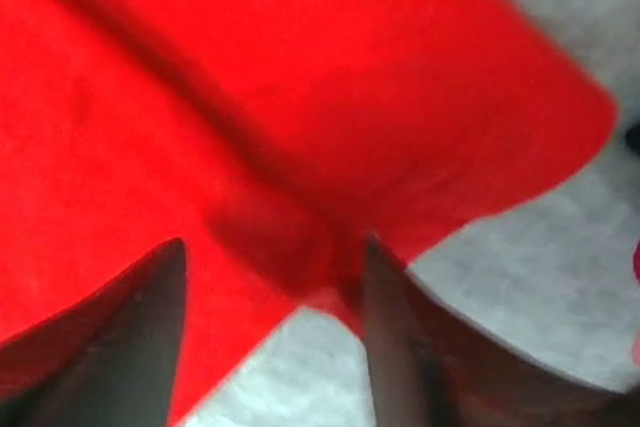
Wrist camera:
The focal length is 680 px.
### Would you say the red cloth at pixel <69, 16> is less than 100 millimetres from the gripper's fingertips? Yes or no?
yes

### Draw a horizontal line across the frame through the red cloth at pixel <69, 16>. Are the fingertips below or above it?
below

